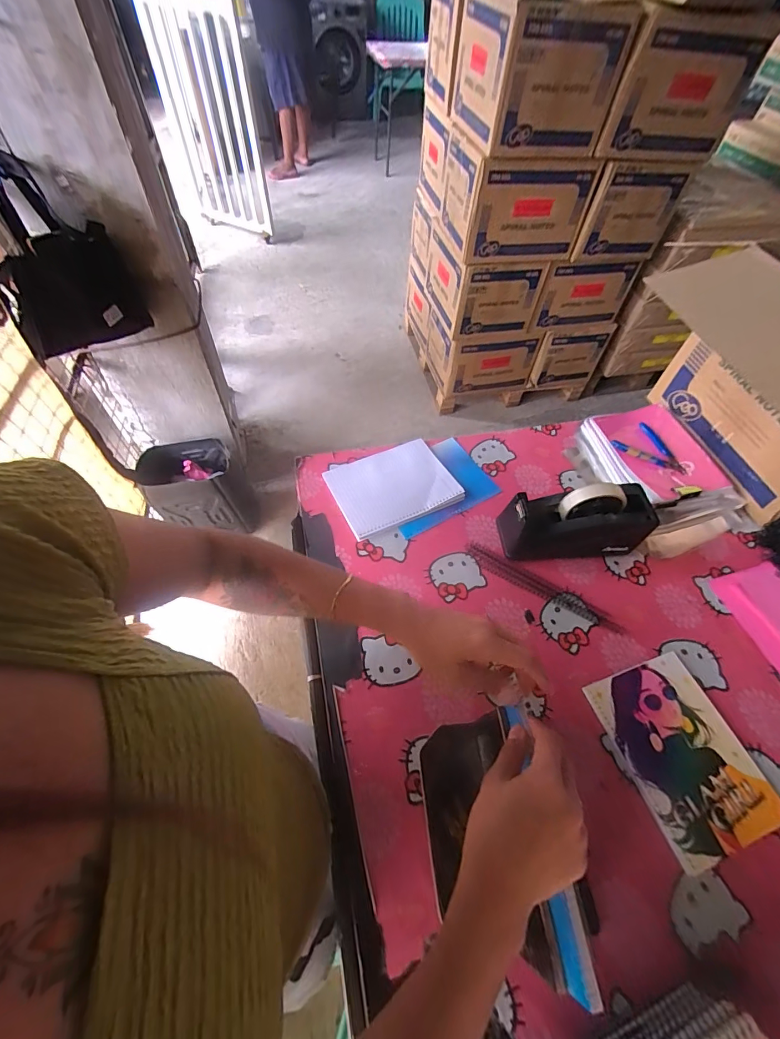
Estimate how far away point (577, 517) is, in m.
0.581
